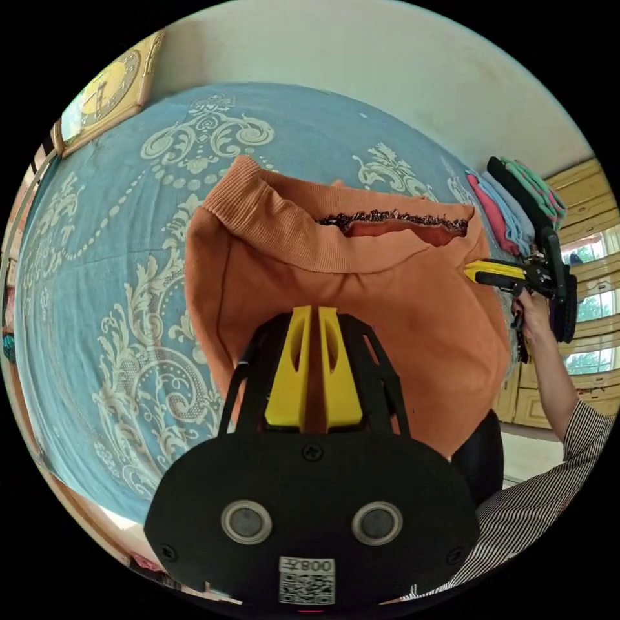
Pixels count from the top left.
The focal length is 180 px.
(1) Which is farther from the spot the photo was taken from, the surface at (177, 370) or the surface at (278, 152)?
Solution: The surface at (278, 152).
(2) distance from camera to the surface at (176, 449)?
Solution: Around 15.8 centimetres.
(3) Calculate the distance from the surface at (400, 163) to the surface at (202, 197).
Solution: Around 48.5 centimetres.
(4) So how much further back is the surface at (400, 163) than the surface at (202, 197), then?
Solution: Around 14.3 centimetres.
